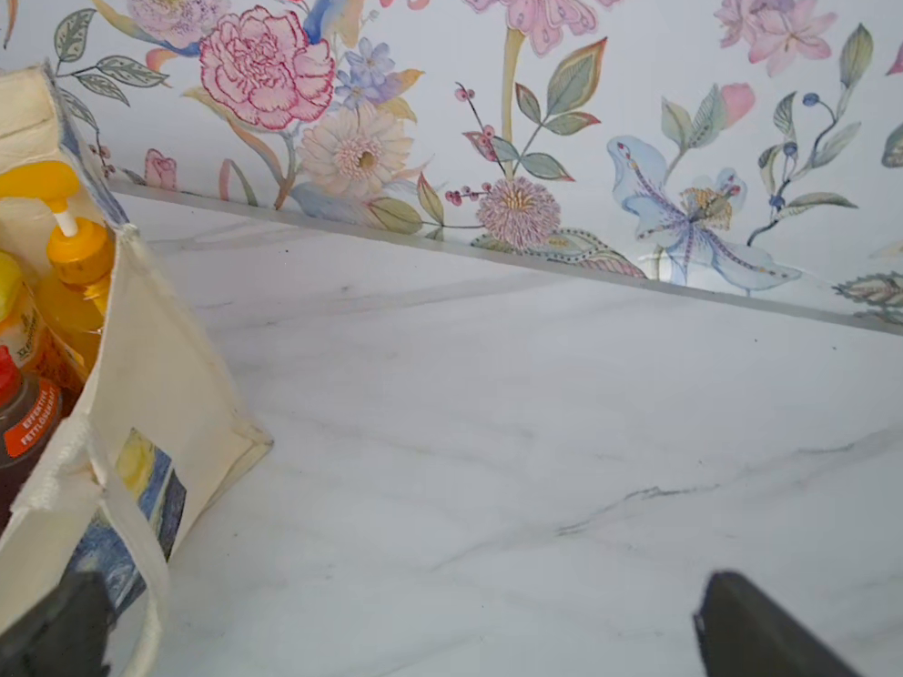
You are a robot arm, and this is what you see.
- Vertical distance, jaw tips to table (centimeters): 36.3
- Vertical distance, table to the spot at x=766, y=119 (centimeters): 16.8
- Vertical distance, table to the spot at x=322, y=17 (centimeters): 21.8
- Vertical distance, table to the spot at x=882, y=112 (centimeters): 18.8
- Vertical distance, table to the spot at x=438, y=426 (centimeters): 0.0
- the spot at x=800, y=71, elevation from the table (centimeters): 21.4
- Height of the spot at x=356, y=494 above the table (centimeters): 0.0
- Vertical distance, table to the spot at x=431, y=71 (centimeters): 17.7
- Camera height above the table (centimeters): 46.5
